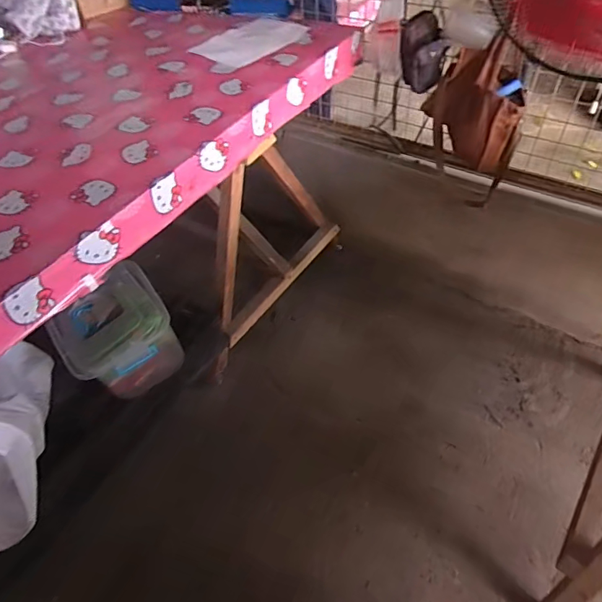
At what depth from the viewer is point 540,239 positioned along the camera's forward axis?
156.7 cm

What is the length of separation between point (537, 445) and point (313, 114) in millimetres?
1323

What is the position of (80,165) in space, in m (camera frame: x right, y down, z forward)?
(-0.466, -0.288, 0.928)

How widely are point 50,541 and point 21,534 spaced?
37.0 cm

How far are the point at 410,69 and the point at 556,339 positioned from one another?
3.458 feet

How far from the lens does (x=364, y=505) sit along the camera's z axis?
1.269 metres

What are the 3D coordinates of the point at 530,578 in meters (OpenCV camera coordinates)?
(0.584, 0.707, 1.114)

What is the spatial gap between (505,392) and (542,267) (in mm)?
499

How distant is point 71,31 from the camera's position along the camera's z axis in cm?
143.5

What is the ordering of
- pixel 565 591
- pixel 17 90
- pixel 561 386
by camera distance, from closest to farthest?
pixel 565 591
pixel 17 90
pixel 561 386

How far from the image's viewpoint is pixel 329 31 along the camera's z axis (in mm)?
1268

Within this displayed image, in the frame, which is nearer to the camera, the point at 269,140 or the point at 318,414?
the point at 269,140

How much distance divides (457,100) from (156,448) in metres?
1.289

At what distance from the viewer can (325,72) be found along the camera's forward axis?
118.4 centimetres

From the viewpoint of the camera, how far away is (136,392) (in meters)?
1.164

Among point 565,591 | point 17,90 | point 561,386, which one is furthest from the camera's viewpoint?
point 561,386

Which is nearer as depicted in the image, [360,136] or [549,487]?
[549,487]

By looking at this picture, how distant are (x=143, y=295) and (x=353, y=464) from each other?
0.798 meters

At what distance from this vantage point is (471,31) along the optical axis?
1092mm

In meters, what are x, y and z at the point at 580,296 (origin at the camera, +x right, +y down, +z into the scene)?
(0.963, -0.016, 1.512)

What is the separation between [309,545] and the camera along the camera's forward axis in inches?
48.72

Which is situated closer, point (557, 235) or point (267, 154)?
point (267, 154)

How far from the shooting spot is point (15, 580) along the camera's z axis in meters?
1.077
